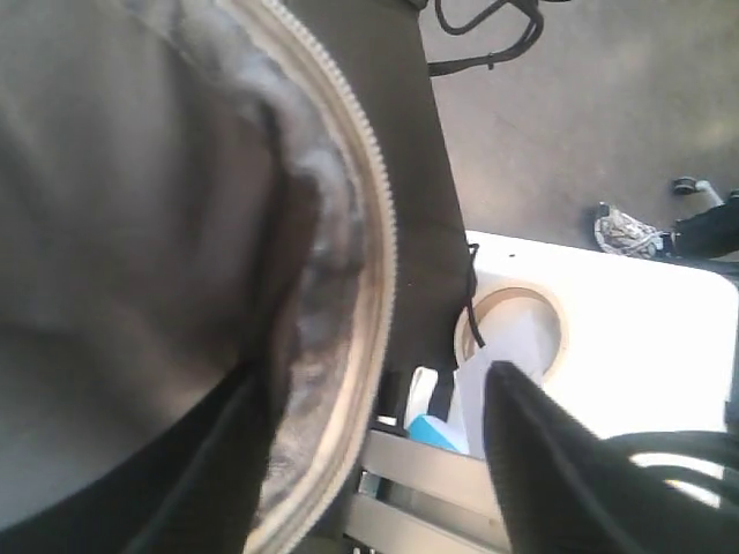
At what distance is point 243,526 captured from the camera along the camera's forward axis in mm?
101

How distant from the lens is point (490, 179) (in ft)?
4.050

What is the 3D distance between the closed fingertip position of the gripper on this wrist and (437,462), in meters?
0.099

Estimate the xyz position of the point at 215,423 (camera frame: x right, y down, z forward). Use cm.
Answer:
(-2.4, 2.7, 9.1)

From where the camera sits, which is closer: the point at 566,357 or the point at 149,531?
the point at 149,531

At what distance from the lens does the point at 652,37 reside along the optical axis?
1.663 m

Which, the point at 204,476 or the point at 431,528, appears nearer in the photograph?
the point at 204,476

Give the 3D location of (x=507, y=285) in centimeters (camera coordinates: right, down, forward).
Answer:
(11.2, 2.8, 45.8)

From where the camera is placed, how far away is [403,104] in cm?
35.6

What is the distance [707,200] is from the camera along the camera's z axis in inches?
61.30

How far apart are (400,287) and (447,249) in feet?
0.178

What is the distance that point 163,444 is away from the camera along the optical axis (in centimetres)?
8.5

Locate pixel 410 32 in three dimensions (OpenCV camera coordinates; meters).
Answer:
(0.027, -0.138, 0.360)

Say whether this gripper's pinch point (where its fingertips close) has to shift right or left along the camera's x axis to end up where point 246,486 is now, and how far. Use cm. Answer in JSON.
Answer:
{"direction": "left", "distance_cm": 2.3}

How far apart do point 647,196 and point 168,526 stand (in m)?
1.645

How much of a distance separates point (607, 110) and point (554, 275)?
1.189m

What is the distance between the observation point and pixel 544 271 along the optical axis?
18.67 inches

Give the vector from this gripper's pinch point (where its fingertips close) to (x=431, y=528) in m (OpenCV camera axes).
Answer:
(0.020, 0.064, 0.079)

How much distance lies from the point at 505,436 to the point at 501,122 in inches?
49.19

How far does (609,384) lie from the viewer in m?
0.423

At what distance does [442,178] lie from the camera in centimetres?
39.0

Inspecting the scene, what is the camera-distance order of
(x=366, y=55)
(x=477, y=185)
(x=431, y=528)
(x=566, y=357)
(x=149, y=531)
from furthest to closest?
(x=477, y=185), (x=566, y=357), (x=366, y=55), (x=431, y=528), (x=149, y=531)

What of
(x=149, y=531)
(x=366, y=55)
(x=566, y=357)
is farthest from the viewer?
(x=566, y=357)

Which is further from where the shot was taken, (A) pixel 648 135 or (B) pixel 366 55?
(A) pixel 648 135

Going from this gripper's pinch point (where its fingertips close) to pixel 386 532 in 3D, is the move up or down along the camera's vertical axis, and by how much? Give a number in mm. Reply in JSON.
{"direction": "down", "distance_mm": 72}

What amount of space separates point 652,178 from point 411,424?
4.501 feet

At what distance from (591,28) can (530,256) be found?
4.178 ft
